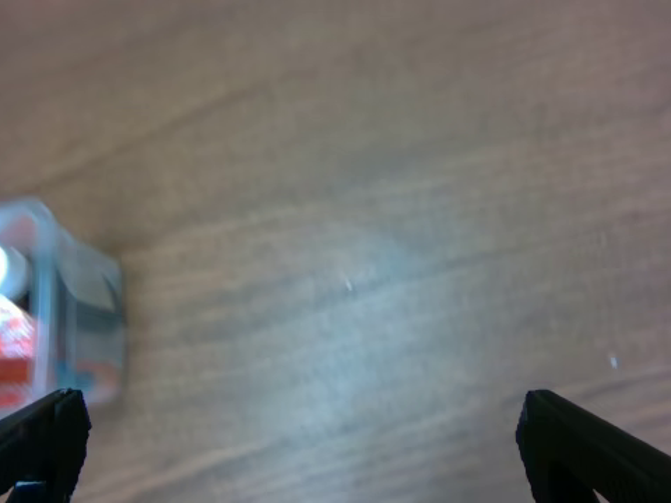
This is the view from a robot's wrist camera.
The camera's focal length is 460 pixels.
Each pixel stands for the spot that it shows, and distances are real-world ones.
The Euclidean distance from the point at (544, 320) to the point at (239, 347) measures 0.205 m.
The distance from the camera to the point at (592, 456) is 0.075 m.
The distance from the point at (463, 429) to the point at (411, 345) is 0.059 m.
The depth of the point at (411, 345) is 0.309 m.
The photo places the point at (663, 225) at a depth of 0.310 m.
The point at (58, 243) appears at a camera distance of 0.272 m.
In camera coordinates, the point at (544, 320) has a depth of 0.303 m.
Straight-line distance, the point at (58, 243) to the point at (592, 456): 0.294 m.
